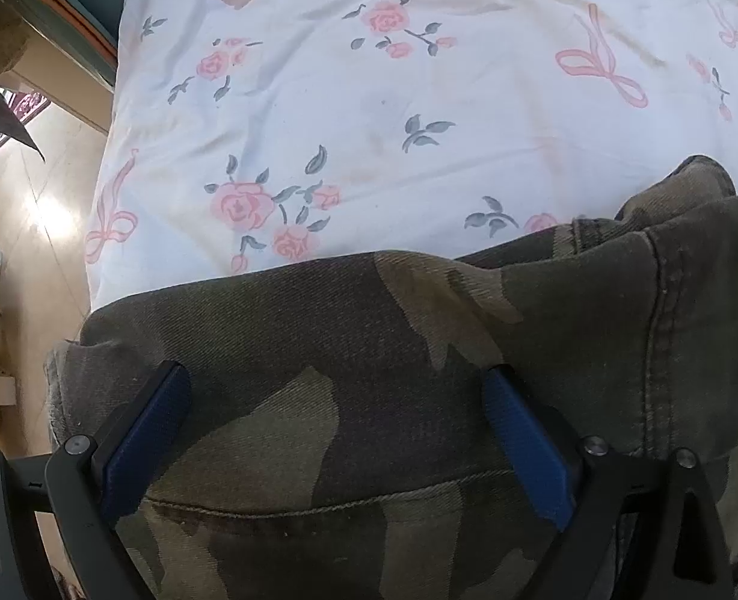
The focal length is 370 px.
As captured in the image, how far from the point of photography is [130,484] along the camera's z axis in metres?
0.066

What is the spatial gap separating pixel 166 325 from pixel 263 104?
9.5 cm

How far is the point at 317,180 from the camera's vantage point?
125 mm

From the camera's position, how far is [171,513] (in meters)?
0.100

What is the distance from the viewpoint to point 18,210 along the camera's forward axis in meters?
0.834

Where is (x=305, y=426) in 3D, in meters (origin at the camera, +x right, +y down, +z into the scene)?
(-0.017, 0.035, 0.099)

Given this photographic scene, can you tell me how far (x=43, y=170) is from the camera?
0.821m

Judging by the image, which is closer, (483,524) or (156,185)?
(483,524)

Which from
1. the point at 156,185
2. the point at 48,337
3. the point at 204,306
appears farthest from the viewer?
the point at 48,337

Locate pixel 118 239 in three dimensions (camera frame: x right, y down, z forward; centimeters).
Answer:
(-10.5, -2.4, 13.0)

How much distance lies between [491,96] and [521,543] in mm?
154

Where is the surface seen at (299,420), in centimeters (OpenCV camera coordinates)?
(-1.9, 3.4, 9.9)

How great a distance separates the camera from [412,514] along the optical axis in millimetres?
96

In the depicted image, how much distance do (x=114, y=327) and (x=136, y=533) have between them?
80 mm

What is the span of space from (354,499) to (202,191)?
11.9 cm

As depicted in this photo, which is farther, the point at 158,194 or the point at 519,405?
the point at 158,194

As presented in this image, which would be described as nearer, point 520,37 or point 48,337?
point 520,37

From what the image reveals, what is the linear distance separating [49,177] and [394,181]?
125.8 centimetres

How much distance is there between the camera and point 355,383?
0.098 metres

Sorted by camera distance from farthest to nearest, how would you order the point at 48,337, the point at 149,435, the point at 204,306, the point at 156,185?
the point at 48,337, the point at 156,185, the point at 204,306, the point at 149,435

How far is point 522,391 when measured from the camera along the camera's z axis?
0.300 ft

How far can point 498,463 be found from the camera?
0.098 meters

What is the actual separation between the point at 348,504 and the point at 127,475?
61mm
